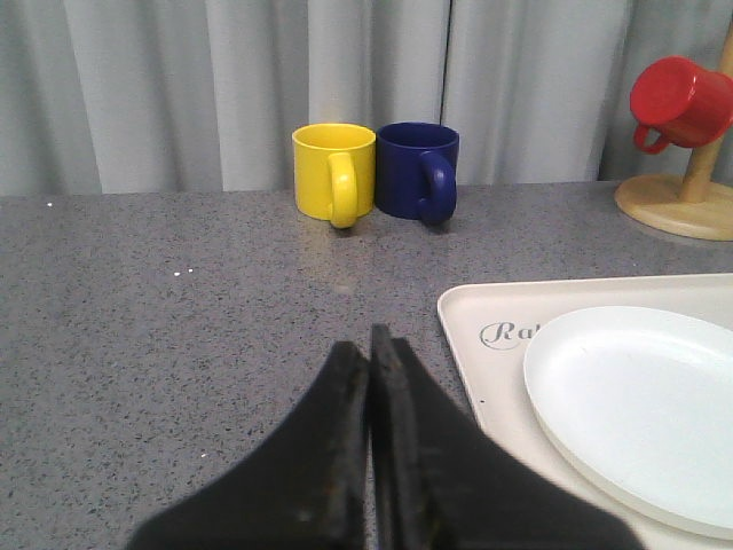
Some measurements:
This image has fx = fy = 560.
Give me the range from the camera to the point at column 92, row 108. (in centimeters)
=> 60.5cm.
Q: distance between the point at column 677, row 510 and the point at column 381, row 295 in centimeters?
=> 25.6cm.
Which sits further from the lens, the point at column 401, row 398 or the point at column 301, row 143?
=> The point at column 301, row 143.
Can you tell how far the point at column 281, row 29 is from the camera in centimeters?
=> 60.4cm.
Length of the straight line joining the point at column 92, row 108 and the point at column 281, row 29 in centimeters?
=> 21.9cm.
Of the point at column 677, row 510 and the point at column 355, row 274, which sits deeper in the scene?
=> The point at column 355, row 274.
